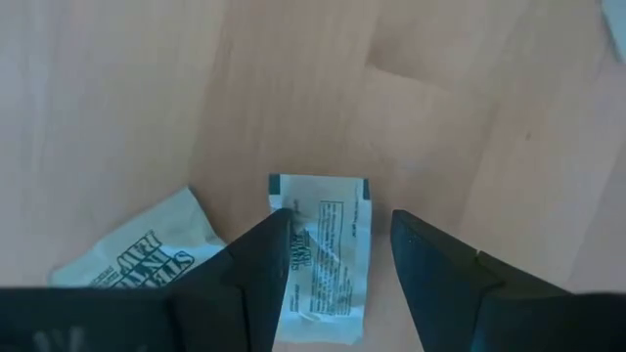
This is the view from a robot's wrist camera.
Q1. Robot, is the small white packet at pixel x=323, y=312 under 0.78 inches from your finger tips? (Y/N)
A1. N

